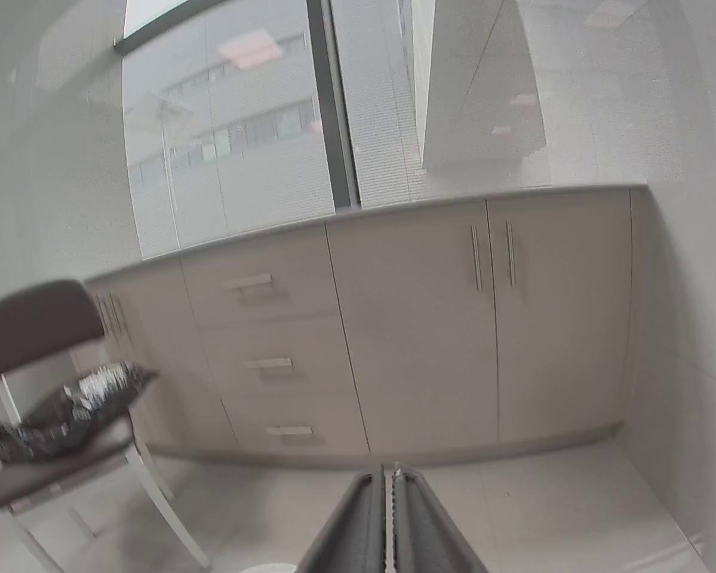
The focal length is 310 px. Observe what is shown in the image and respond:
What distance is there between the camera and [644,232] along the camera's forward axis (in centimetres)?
56.7

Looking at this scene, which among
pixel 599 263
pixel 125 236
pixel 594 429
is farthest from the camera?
pixel 125 236

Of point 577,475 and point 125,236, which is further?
point 125,236

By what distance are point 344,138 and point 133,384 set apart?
39.89 inches

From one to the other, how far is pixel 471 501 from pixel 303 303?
2.279 ft

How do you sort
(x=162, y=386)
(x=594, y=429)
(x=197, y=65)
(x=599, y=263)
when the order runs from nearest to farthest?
(x=599, y=263) < (x=594, y=429) < (x=162, y=386) < (x=197, y=65)

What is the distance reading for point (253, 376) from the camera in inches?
34.09

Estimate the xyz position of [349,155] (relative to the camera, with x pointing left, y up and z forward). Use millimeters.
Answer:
(34, 477, 1086)

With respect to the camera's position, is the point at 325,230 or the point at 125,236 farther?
the point at 125,236

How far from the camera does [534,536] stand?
0.527 metres

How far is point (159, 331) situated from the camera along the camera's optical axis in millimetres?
899

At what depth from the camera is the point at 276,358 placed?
0.833 metres

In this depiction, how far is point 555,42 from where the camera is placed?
76.7cm

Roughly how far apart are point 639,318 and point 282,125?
133.7 centimetres

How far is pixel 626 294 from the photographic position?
610mm

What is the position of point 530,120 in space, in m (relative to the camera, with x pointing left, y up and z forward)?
(-0.571, 0.568, 0.884)

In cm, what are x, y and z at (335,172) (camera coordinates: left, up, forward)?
(8.3, 41.5, 110.5)

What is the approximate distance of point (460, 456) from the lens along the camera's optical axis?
860 mm

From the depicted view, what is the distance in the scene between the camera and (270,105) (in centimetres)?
110.5

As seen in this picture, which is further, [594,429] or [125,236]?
[125,236]

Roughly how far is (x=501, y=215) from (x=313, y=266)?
45.3 cm

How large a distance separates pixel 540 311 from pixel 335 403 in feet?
1.959

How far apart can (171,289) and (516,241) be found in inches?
37.06
